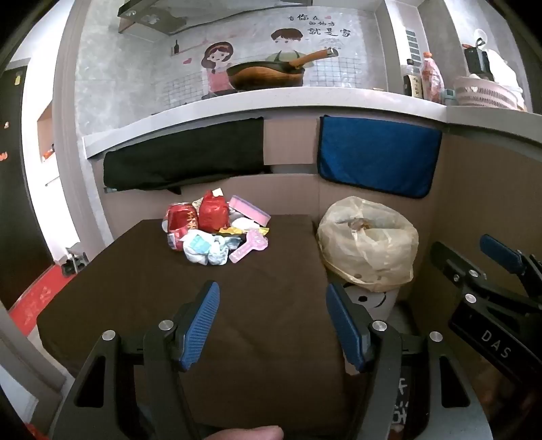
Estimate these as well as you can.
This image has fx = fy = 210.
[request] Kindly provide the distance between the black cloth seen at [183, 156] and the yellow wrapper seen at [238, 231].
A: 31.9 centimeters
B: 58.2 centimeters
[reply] A
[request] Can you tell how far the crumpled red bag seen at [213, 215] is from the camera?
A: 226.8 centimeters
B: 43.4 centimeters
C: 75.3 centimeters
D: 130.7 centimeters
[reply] B
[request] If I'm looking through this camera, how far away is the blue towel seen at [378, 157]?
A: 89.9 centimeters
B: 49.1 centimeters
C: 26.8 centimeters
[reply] B
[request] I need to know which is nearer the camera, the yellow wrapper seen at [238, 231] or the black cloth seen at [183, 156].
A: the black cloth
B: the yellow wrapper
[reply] B
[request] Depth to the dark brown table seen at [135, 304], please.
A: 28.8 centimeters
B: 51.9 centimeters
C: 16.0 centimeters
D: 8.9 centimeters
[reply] A
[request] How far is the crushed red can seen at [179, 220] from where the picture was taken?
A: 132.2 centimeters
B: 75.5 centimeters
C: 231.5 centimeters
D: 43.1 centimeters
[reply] D
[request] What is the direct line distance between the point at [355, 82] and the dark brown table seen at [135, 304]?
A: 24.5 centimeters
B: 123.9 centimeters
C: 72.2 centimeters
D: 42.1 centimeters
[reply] B
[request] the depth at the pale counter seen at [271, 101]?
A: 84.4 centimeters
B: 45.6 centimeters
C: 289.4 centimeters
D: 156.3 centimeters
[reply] B
